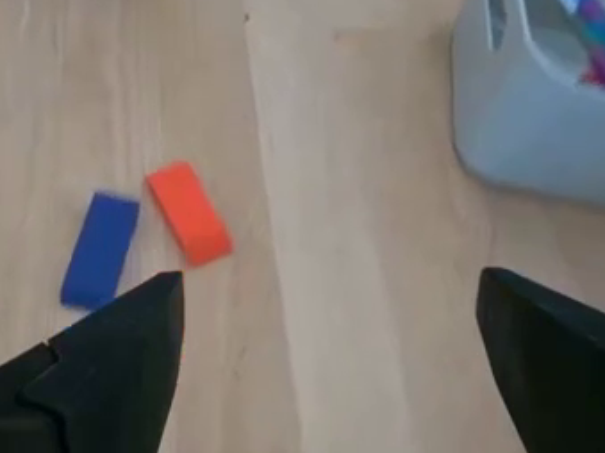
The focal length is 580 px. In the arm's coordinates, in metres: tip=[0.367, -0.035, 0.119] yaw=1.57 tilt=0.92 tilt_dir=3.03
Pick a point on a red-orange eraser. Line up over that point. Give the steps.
Red-orange eraser: at (197, 227)
Spot straight below the gripper: (252, 418)
Error right in the picture ≈ -0.027 m
Error up in the picture ≈ 0.074 m
Picture right, in the arm's axes = (cos(yaw), sin(yaw)) = (cos(1.57), sin(1.57)) = (0.001, 1.000)
Picture up, in the arm's axes = (-sin(yaw), cos(yaw)) = (-1.000, 0.001)
Move = error right * picture right + error up * picture up = -0.027 * (0.001, 1.000) + 0.074 * (-1.000, 0.001) = (-0.074, -0.027) m
Target = tip + move = (0.367, -0.035) + (-0.074, -0.027) = (0.293, -0.062) m
Length of the move = sqrt((-0.074)^2 + (-0.027)^2) = 0.079 m
Lined up before the move (within 0.02 m)? 0.079 >= 0.02, so no
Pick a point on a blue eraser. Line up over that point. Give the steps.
Blue eraser: at (115, 211)
Spot straight below the gripper: (252, 418)
Error right in the picture ≈ -0.062 m
Error up in the picture ≈ 0.079 m
Picture right, in the arm's axes = (cos(yaw), sin(yaw)) = (cos(1.57), sin(1.57)) = (0.001, 1.000)
Picture up, in the arm's axes = (-sin(yaw), cos(yaw)) = (-1.000, 0.001)
Move = error right * picture right + error up * picture up = -0.062 * (0.001, 1.000) + 0.079 * (-1.000, 0.001) = (-0.079, -0.062) m
Target = tip + move = (0.367, -0.035) + (-0.079, -0.062) = (0.288, -0.097) m
Length of the move = sqrt((-0.079)^2 + (-0.062)^2) = 0.100 m
Lined up before the move (within 0.02 m)? 0.100 >= 0.02, so no
